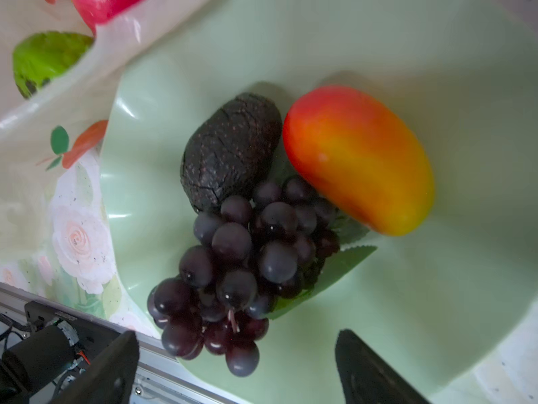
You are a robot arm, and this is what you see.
Input: What's the range from the camera to the green leaf at (58, 135) (cm)? Tell me briefly.
Output: Looks like 16.3 cm.
Input: Report the horizontal and vertical correction that brings the gripper in line with the pale green bowl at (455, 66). Use cm. Tell me briefly.
Output: About 8.1 cm to the right and 9.5 cm up.
Input: How far forward must the end effector still travel before its fingertips come level with the pale green bowl (cm)? Tell me briefly.
Output: Still 3.4 cm.
Input: Need the left-right offset of the green leaf at (58, 135) wrt the fingertips. Use cm. Answer in a sentence.
Output: It comes to 12.6 cm to the left.
